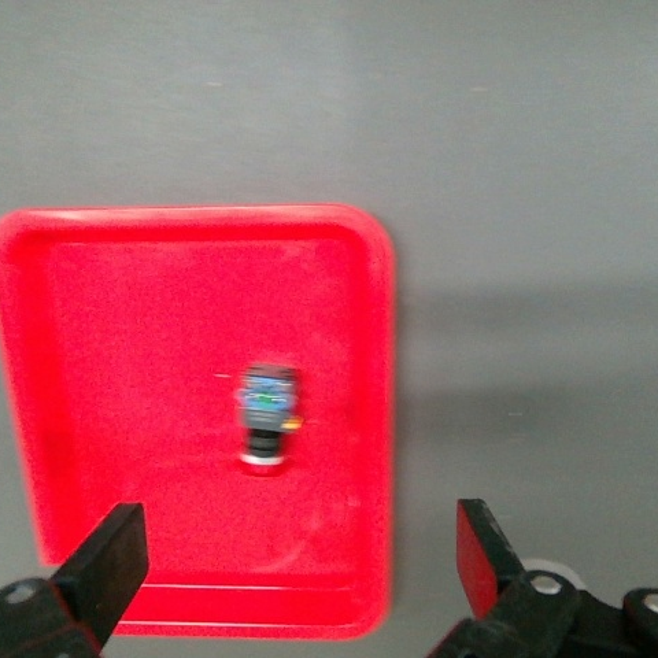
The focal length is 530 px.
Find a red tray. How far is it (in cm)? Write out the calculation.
Pixel: (136, 314)
Endpoints: (15, 422), (390, 422)
Apparent size = 390 − 15 = 375 px
Actual size ≈ 26.9 cm
Distance from the camera = focal length × actual size ÷ apparent size = 530 × 26.9 ÷ 375 = 38.0 cm
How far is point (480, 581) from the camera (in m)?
0.125
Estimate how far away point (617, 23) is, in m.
0.318
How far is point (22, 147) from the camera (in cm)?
35.2
